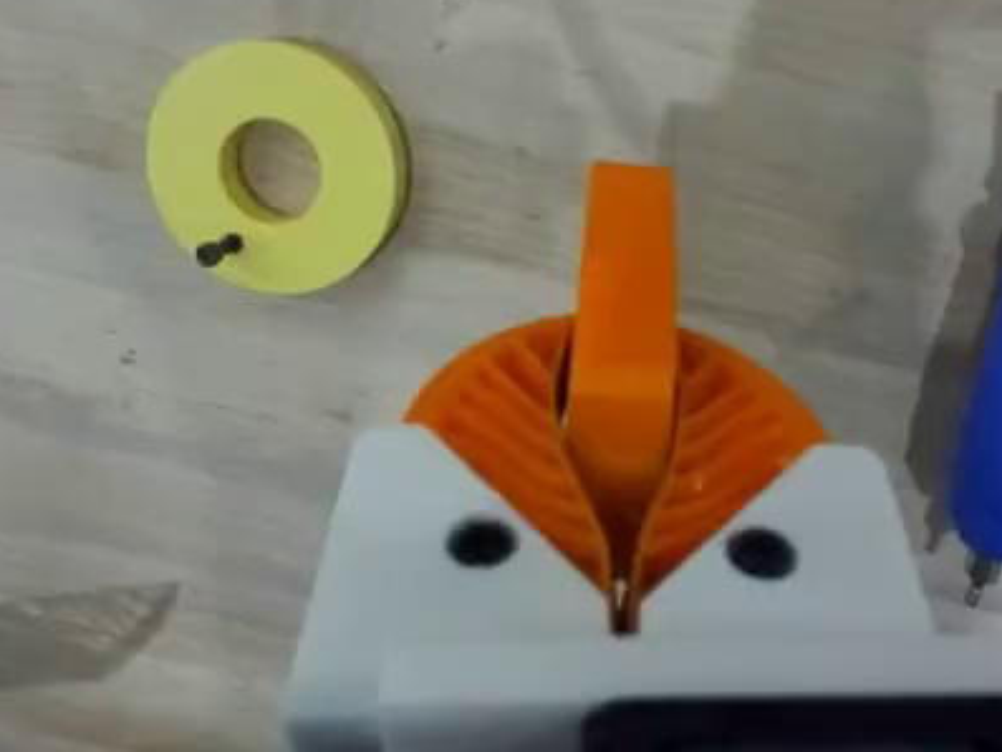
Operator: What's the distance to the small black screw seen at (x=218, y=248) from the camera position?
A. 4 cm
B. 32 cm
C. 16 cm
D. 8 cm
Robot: B.
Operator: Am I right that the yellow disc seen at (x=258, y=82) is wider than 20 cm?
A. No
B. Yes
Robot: A.
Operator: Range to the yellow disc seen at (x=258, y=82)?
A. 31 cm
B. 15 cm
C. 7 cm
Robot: A.
